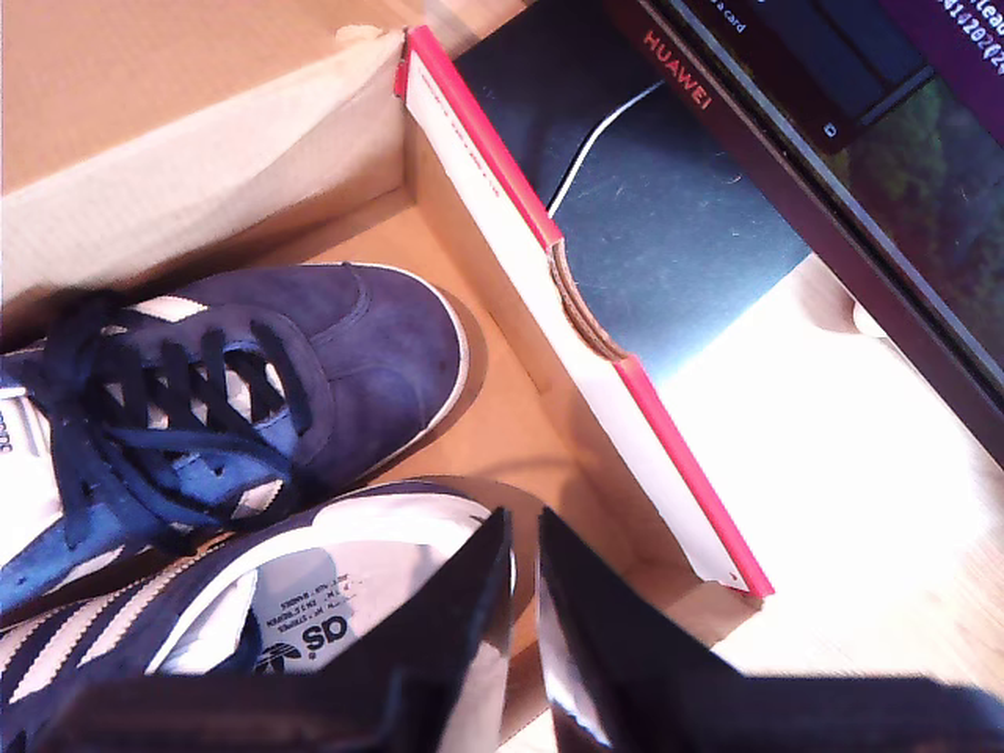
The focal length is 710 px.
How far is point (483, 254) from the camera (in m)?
0.279
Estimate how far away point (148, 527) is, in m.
0.219
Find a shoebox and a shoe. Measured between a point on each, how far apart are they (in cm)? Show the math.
Shoebox: at (190, 140), depth ≈ 21.4 cm
Shoe: at (225, 403), depth ≈ 23.2 cm
Gap in the image plane ≈ 8.0 cm
Depth gap = 23.2 - 21.4 = 1.8 cm
Straight-line distance = sqrt(gap in the image plane^2 + depth gap^2) = sqrt(8.0^2 + 1.8^2) = 8.2 cm
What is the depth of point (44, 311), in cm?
24.8
